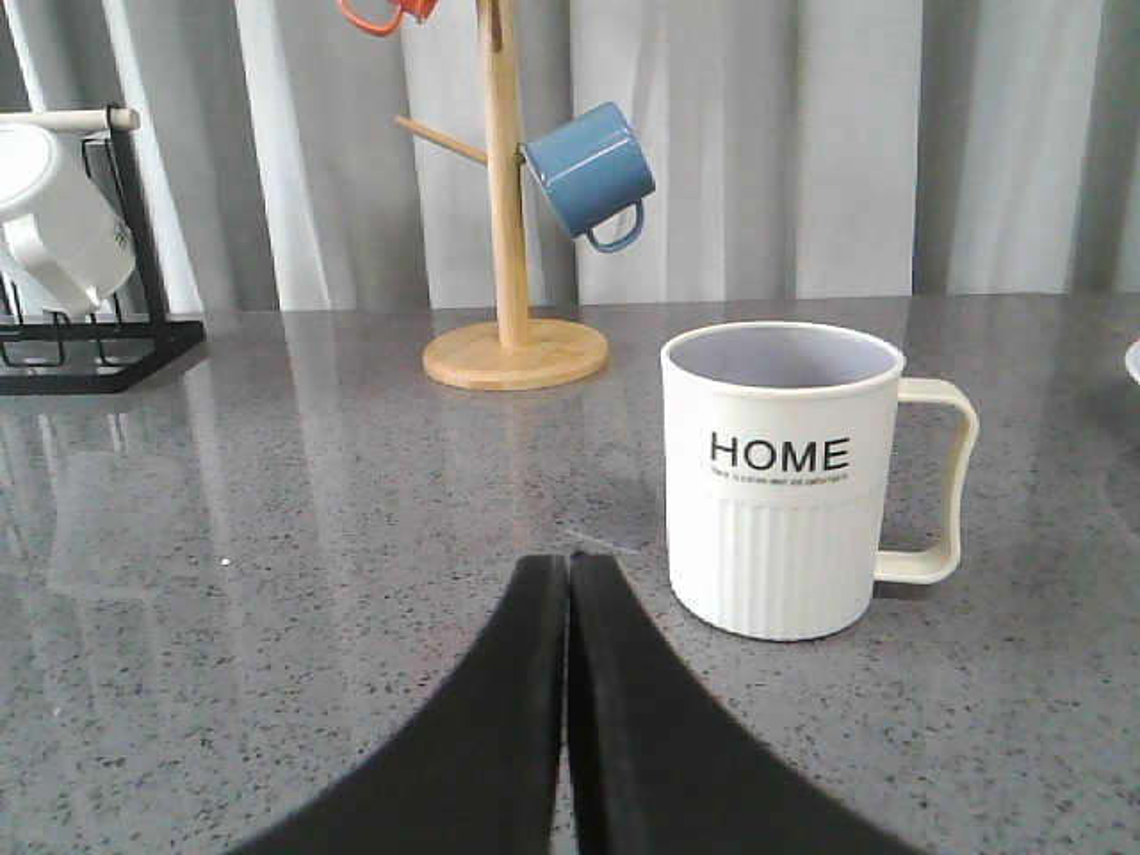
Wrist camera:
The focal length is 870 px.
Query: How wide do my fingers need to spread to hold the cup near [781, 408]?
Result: The physical width of the cup near [781, 408] comes out to 10.2 centimetres.
